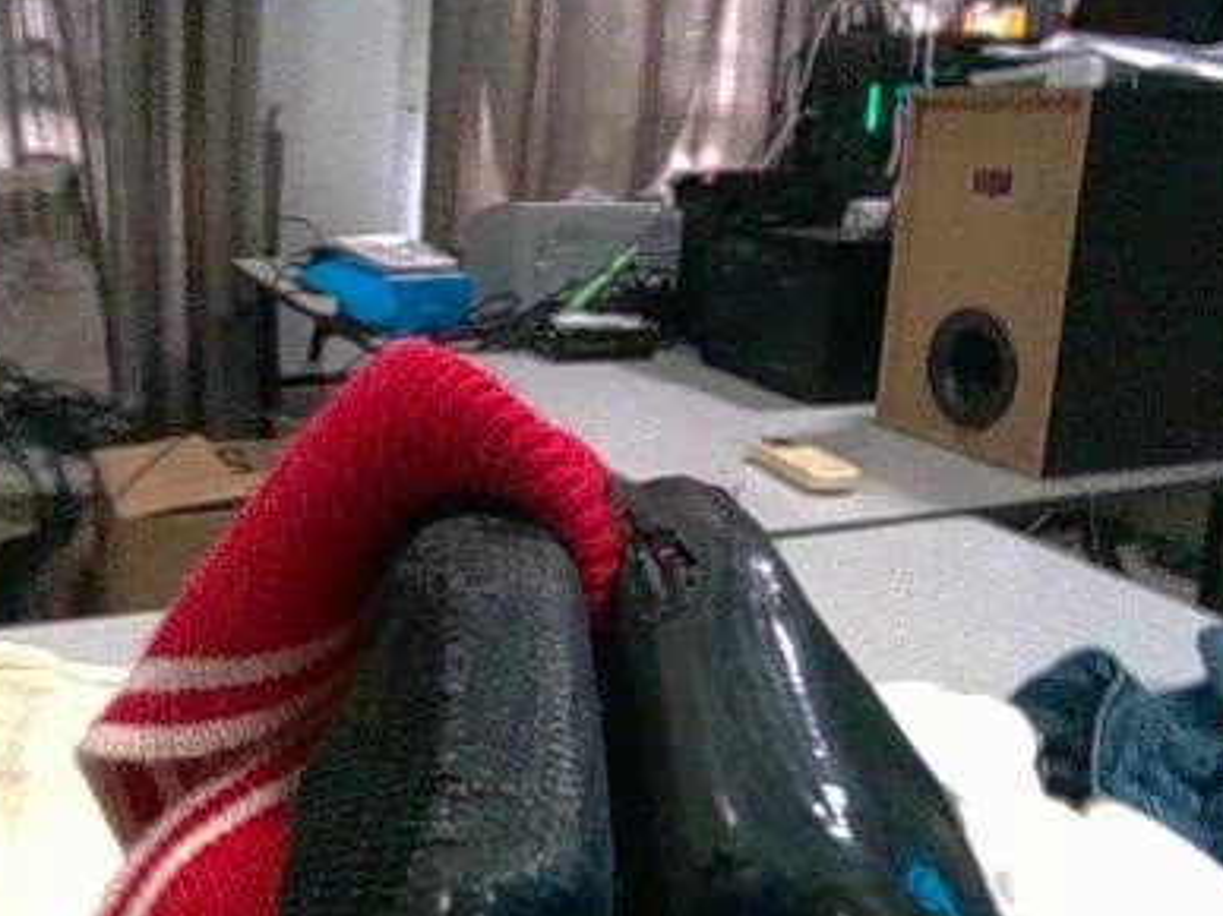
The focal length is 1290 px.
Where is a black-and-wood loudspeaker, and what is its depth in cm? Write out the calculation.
Position in the image: (1060, 276)
Opposite edges: (1062, 476), (1113, 88)
Span in pixels = √((1113 - 1062)² + (476 - 88)²) = 391 px
True span ≈ 32.5 cm
Distance from the camera = focal length × true span / span in pixels = 1290 × 32.5 / 391 = 107.2 cm
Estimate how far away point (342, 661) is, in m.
0.091
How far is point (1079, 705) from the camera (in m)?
0.612
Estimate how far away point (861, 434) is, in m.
1.251
